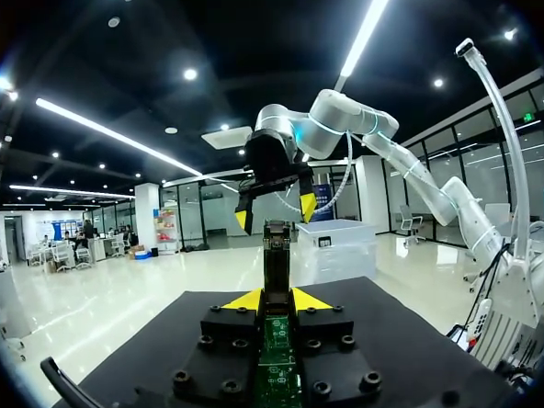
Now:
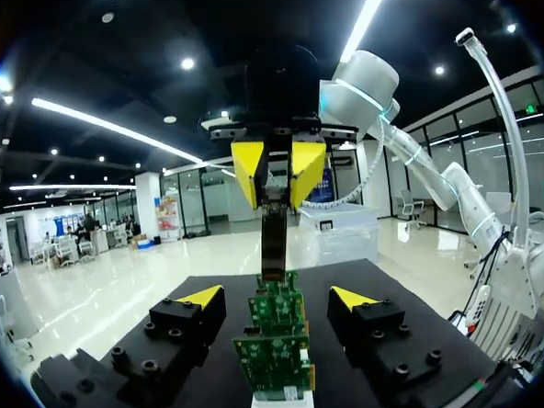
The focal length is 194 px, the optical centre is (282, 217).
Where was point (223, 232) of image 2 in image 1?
[221, 246]
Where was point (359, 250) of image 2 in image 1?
[358, 267]
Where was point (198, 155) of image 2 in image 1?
[198, 168]
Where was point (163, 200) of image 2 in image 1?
[161, 212]
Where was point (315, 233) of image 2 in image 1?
[314, 250]
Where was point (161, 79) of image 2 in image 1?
[163, 89]
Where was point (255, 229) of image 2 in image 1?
[253, 244]
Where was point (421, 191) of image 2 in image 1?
[420, 206]
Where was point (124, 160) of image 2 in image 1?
[125, 169]
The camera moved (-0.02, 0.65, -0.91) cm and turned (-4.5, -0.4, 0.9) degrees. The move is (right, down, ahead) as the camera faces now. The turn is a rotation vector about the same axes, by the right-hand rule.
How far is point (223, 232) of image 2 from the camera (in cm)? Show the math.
Same point in image 1: (221, 246)
Lens distortion: small
Without the rotation = (221, 246) rotated by (4.5, 0.4, -0.9) degrees = (223, 231)
Disparity in y = 231 - 232 = -1 px, too small to triangulate
Depth ≈ 542.6 cm
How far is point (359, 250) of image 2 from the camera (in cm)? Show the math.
Same point in image 1: (358, 267)
Lens distortion: too large to triangulate
Depth ≈ 238.5 cm
